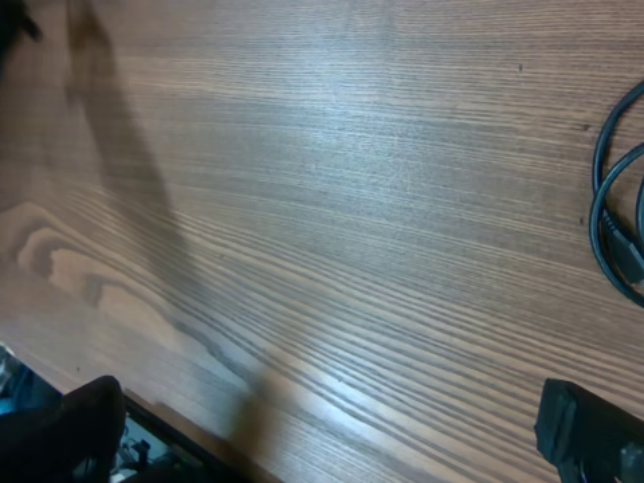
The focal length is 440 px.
Operator: Which is the more faraway one, the spot at pixel (478, 158) or the spot at pixel (26, 223)?
Robot: the spot at pixel (26, 223)
Operator: distance the spot at pixel (192, 91) and the spot at pixel (383, 222)
(in mm)
Robot: 255 mm
Operator: camera to the spot at pixel (124, 334) distance pls
(in mm)
Robot: 521 mm
Operator: Is the spot at pixel (455, 399) nearer to the point the photo was taken from than the spot at pixel (192, 91)? True or false?
Robot: true
